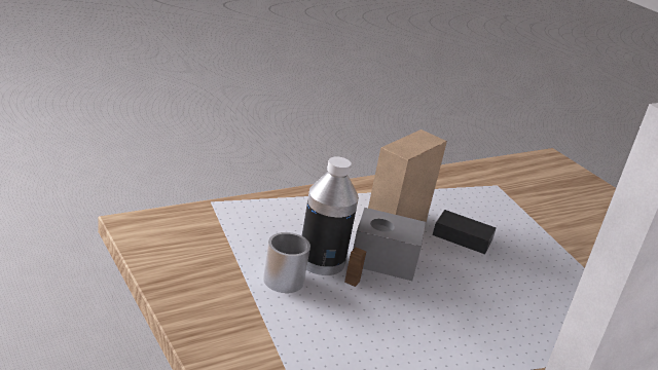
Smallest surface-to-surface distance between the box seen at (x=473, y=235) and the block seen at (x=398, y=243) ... 6.9 cm
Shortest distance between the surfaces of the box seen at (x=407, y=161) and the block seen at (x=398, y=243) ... 0.5 cm
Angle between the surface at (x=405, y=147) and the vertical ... 90°
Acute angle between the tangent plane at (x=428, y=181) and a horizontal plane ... 90°
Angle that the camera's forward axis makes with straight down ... 61°
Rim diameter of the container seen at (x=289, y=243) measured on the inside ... 4.8 cm
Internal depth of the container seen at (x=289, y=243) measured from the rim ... 5.4 cm
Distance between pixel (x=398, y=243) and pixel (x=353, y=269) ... 7.5 cm
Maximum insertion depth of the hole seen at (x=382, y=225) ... 1.0 cm
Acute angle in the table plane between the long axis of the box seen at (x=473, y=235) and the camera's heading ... 71°
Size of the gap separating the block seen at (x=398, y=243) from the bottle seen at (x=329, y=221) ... 0.6 cm
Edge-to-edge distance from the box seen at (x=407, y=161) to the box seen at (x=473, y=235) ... 2.0 cm
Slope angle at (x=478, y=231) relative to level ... 1°
